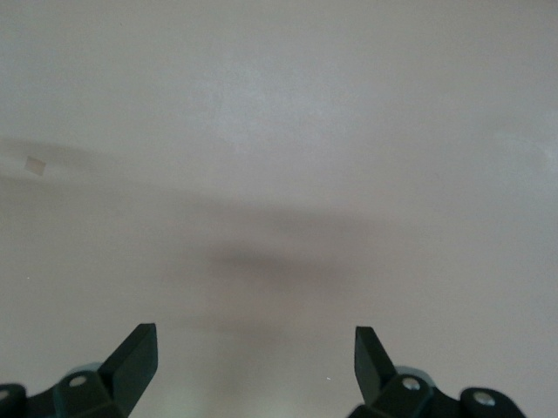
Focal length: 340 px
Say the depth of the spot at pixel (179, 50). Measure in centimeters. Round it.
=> 52 cm or so.
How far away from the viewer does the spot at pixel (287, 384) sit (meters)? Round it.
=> Roughly 0.62 m.
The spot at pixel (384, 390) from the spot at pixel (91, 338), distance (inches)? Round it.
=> 25 in
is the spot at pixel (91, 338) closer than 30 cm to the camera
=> No
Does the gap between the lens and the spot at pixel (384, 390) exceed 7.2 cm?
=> Yes
